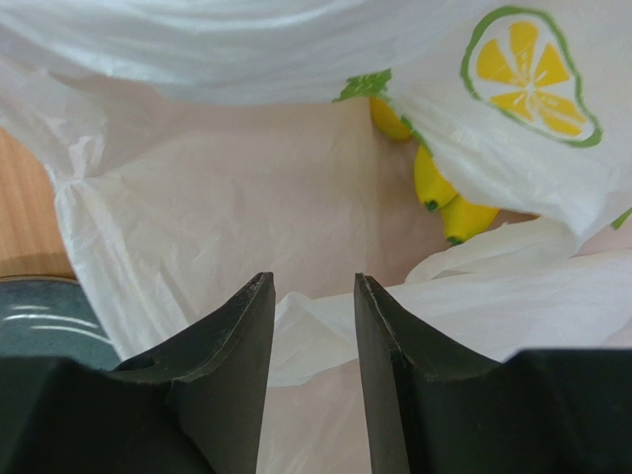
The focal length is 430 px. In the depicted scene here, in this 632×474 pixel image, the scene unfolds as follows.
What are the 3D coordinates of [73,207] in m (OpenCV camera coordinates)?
(-0.153, -0.019, 0.267)

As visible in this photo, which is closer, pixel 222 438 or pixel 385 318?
pixel 222 438

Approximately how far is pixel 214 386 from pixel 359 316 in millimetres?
72

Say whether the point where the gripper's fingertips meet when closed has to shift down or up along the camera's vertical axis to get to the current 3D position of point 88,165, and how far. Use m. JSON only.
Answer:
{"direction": "up", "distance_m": 0.062}

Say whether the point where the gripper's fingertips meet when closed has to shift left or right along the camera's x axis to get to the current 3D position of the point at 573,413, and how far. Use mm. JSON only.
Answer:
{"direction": "right", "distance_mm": 19}

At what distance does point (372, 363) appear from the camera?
10.3cm

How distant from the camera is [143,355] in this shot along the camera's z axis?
7.9 centimetres

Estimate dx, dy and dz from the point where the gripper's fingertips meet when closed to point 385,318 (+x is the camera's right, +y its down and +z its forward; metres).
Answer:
(0.017, 0.003, -0.049)

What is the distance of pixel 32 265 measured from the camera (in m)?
0.273

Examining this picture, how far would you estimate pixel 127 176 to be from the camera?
0.268 metres

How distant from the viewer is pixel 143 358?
0.252ft

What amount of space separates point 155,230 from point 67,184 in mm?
65

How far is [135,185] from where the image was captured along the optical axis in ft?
0.878

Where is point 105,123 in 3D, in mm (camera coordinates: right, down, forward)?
(-131, -71, 263)

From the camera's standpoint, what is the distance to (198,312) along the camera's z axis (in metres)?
0.270

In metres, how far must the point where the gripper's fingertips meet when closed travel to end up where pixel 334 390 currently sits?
0.210

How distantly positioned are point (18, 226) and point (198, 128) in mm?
132

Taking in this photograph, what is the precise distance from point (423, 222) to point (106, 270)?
215mm

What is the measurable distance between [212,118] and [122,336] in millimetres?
146

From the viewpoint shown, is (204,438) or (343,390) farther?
(343,390)

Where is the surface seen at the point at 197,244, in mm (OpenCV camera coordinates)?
(-76, 5, 273)

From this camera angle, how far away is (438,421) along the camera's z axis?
5.2cm

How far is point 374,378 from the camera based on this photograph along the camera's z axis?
0.331ft

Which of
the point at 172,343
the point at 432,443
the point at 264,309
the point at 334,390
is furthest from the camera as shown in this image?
the point at 334,390

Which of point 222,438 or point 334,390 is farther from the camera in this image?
point 334,390

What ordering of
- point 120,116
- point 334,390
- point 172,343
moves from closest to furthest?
point 172,343 → point 120,116 → point 334,390

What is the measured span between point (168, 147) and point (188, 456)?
9.40 inches
